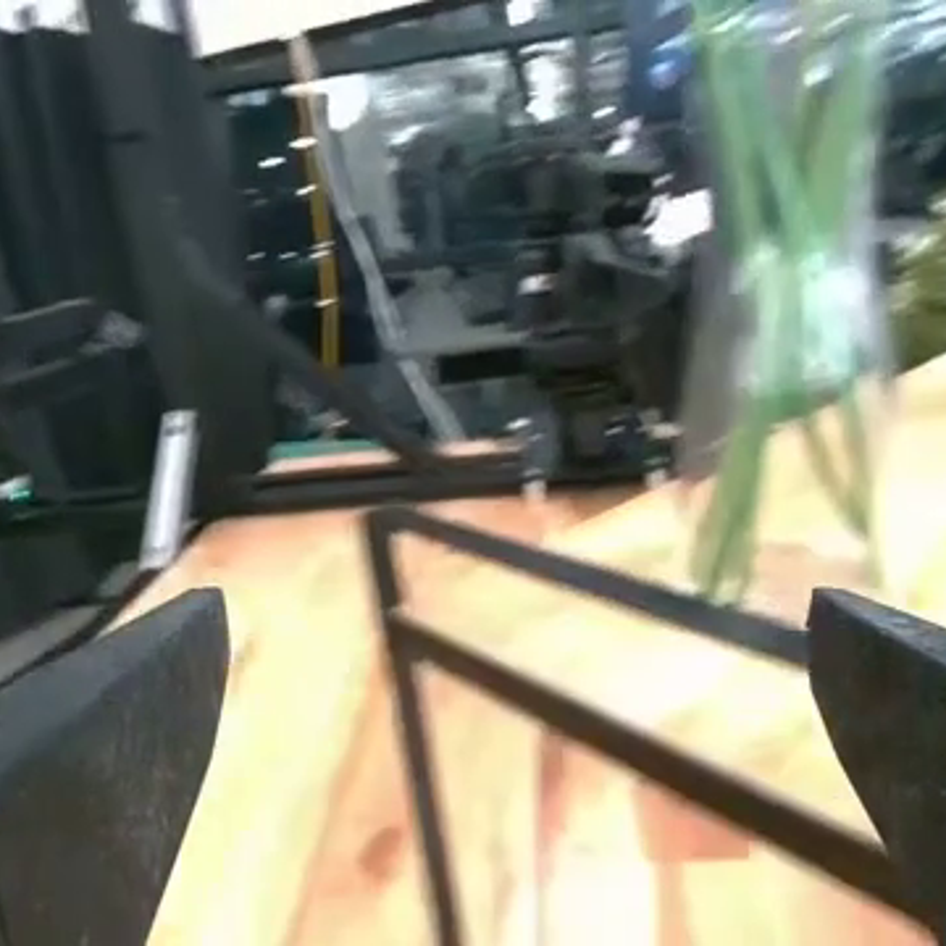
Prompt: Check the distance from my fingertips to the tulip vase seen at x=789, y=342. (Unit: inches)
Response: 5.1 inches

